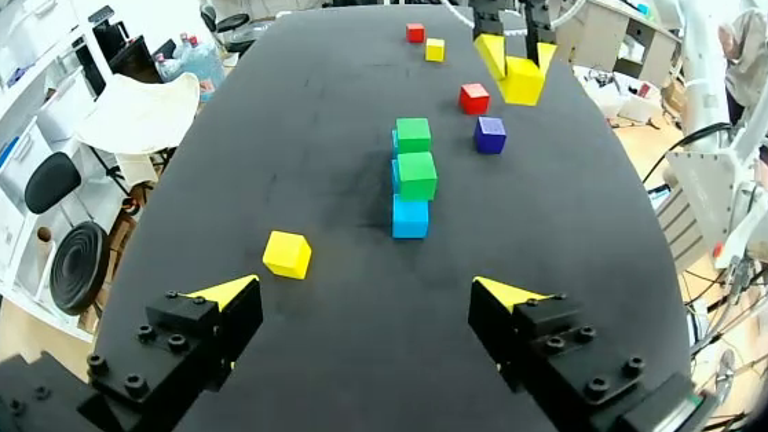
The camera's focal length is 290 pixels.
Query: How wide is the green cube at (416, 168), so I know how far to open the claw?
Result: Close to 0.031 m.
Query: Roughly how far is the blue cube at (410, 213) from the green cube at (416, 168) in the actual scene?
Result: Around 0.039 m, point to point.
Query: From this vantage point, how far off is the green cube at (416, 168)?
Result: 0.241 m.
Query: teleop here, will the blue cube at (410, 213) fit between the pads at 0.01 m open?
Result: No
